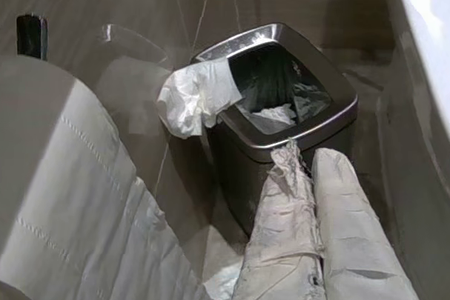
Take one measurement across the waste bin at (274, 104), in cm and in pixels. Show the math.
True size ≈ 21.3 cm
Edges: (211, 153), (330, 62)
Size in pixels = √((330 - 211)² + (153 - 62)²) = 150 px
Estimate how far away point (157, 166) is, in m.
0.61
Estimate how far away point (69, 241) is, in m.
0.21
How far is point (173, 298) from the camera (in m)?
0.35
